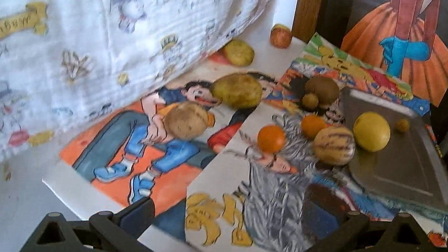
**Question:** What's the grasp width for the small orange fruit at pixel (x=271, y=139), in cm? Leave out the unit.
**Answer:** 3.4

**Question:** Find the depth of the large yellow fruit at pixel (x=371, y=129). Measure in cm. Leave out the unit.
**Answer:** 28.1

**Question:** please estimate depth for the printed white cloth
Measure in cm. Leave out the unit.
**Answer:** 16.4

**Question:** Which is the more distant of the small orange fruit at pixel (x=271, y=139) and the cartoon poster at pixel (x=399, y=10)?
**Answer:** cartoon poster

